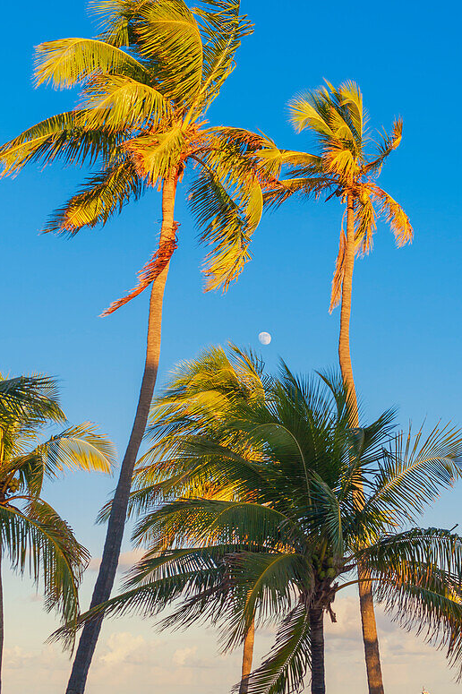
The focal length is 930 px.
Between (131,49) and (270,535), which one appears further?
(131,49)

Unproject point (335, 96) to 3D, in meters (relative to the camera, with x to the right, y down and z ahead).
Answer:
(2.08, -4.99, 18.42)

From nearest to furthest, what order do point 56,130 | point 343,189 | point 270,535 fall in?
point 270,535 → point 56,130 → point 343,189

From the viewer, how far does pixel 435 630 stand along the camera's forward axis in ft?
42.7

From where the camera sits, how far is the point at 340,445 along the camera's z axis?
1266 cm

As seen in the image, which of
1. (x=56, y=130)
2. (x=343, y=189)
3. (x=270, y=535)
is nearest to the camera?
(x=270, y=535)

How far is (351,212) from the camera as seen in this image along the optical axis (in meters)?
18.1

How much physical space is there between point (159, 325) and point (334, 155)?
490cm

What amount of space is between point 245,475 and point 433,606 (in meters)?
3.10

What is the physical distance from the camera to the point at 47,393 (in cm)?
1616

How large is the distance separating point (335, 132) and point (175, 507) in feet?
28.0

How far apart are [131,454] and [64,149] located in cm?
519

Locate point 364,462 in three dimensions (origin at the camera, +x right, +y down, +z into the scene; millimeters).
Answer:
(1861, 1604, 12974)

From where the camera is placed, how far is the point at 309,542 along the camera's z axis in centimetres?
1250

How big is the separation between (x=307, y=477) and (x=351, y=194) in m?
7.44

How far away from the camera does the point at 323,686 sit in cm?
1263

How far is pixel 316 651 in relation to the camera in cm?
1263

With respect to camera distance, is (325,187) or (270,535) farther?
(325,187)

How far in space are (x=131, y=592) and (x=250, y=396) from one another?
355 centimetres

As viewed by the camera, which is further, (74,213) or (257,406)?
(74,213)

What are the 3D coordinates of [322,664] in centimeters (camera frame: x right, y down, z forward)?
(125, 430, 1274)

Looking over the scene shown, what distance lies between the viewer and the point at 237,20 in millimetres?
15959

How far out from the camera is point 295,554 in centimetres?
1189
